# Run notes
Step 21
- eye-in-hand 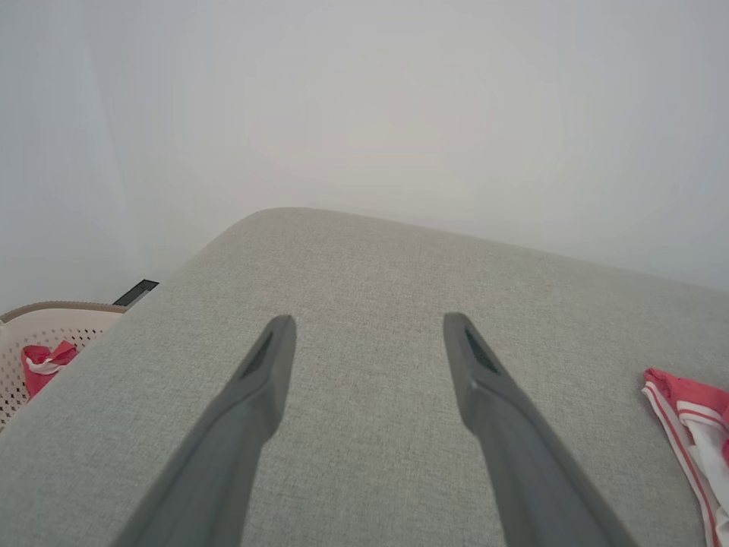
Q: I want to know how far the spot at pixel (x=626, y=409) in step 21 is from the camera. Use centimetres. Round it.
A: 28 centimetres
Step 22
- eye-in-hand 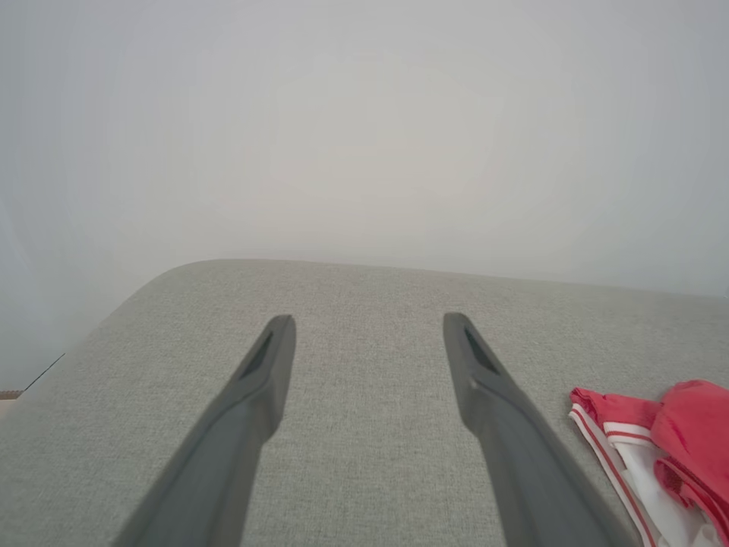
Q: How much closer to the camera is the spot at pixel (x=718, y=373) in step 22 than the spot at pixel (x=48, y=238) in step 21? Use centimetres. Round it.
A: 33 centimetres
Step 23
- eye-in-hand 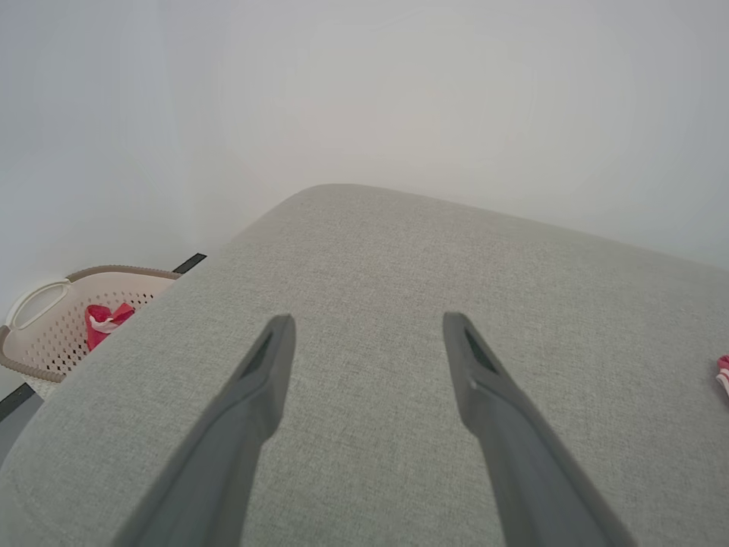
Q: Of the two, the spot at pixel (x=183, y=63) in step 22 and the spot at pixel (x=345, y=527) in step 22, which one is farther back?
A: the spot at pixel (x=183, y=63) in step 22
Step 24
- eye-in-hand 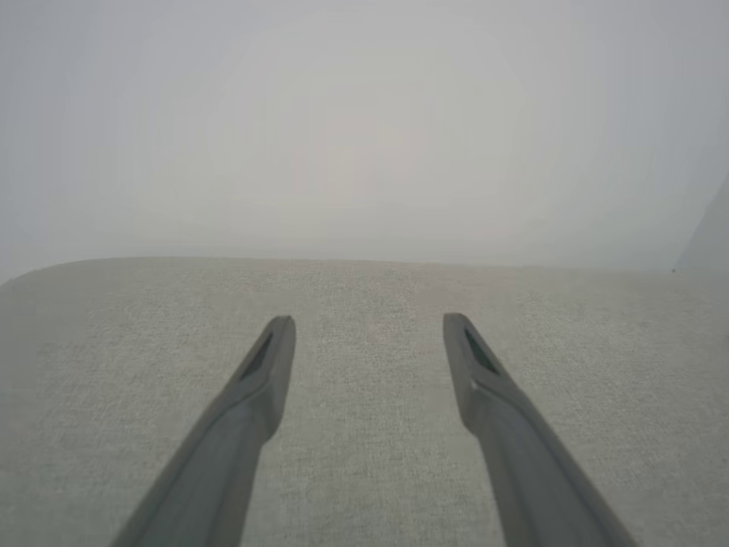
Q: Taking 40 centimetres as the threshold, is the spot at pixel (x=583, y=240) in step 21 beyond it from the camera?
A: yes
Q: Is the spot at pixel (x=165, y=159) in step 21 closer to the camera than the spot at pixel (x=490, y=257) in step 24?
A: no
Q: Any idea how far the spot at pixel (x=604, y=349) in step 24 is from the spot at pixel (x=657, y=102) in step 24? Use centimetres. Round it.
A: 45 centimetres
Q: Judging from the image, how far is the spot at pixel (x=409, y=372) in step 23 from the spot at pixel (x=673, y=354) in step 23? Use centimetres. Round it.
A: 22 centimetres
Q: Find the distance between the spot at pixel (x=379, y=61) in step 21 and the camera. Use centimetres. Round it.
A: 54 centimetres
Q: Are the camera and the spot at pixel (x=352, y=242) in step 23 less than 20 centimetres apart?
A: no
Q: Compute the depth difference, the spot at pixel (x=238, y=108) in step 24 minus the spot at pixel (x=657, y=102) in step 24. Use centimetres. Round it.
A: -7 centimetres
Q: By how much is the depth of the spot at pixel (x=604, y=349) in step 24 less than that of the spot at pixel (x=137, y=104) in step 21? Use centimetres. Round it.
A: 37 centimetres
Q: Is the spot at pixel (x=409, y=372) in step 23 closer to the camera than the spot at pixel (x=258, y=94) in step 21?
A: yes
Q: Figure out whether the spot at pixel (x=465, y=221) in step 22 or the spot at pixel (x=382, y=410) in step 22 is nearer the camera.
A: the spot at pixel (x=382, y=410) in step 22
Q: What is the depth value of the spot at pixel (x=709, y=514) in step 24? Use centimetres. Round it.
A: 19 centimetres
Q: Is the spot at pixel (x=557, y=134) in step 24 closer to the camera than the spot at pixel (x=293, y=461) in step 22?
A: no
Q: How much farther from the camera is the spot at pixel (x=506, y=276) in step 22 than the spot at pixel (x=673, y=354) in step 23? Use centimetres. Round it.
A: 39 centimetres
